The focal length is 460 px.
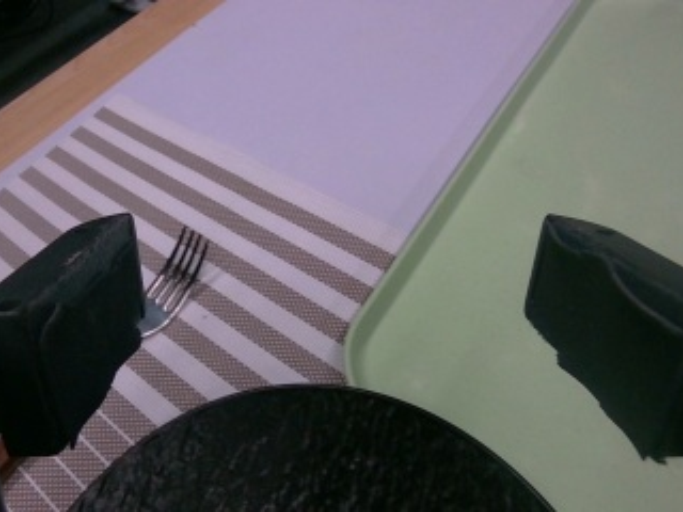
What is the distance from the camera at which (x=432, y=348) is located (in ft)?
0.70

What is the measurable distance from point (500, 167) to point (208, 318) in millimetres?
182

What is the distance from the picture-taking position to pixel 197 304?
233 millimetres

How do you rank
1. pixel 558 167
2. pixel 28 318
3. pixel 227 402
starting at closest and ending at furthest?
1. pixel 28 318
2. pixel 227 402
3. pixel 558 167

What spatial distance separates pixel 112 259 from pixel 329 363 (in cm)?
14.8

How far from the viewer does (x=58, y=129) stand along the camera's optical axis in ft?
1.06

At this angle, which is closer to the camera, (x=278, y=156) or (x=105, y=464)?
(x=105, y=464)

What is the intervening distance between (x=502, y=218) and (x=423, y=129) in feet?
0.27

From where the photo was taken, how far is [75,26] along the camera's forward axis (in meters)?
1.58

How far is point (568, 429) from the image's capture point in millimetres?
191

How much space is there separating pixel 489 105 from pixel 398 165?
0.258 ft

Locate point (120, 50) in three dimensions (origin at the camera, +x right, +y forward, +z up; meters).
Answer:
(-0.196, 0.391, 0.183)

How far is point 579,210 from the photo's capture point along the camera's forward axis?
251 millimetres

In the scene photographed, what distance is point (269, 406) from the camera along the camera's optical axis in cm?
18.3

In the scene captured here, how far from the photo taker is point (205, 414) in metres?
0.18

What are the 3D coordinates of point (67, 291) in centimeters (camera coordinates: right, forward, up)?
(-4.1, 6.6, -0.5)

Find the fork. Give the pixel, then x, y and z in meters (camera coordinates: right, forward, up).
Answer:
[176, 280], at (-0.089, 0.242, -0.013)
